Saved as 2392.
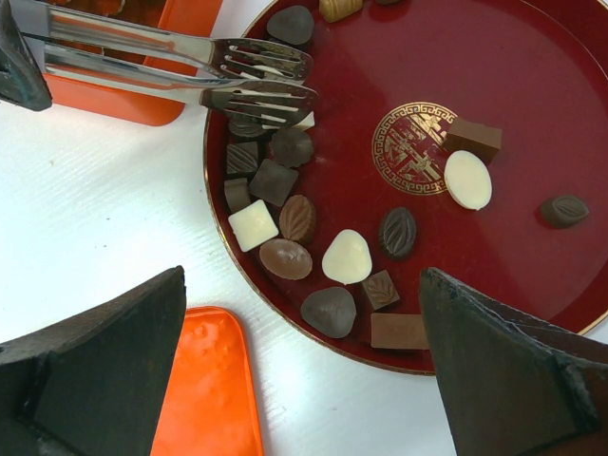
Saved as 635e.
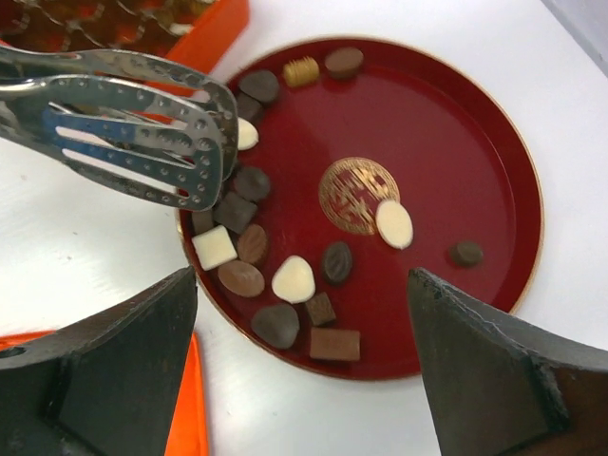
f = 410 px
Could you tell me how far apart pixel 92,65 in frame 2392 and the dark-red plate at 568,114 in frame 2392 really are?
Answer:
Close to 30.3 cm.
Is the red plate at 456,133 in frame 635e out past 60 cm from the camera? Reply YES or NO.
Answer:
NO
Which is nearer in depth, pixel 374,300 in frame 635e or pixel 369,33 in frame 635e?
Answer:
The closer one is pixel 374,300 in frame 635e.
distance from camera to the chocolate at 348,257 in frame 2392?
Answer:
26.3 cm from the camera.
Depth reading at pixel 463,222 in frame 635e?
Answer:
Somewhere near 35.5 cm.
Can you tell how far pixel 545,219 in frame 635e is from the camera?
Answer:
36.6 cm or so.
